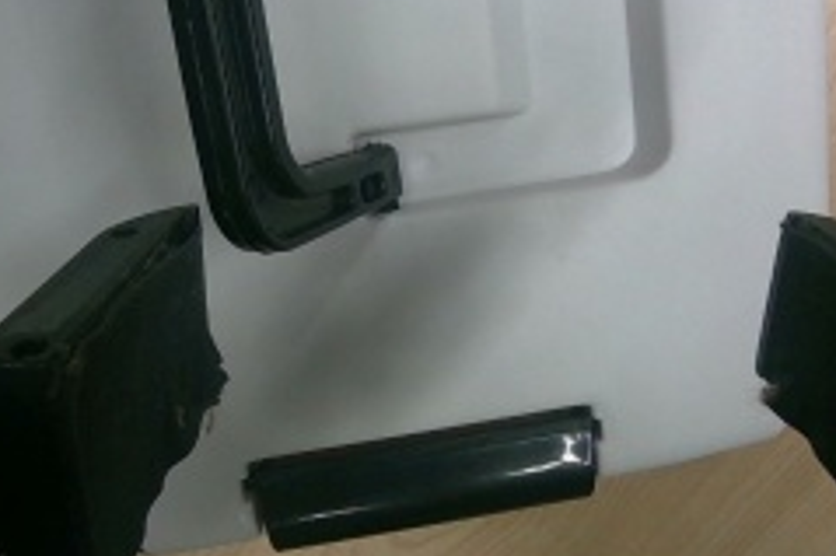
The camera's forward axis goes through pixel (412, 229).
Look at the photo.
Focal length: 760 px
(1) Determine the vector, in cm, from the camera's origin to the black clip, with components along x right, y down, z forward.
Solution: [0.3, 4.9, 14.8]
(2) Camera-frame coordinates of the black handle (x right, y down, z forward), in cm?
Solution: [-2.4, -2.4, 9.5]
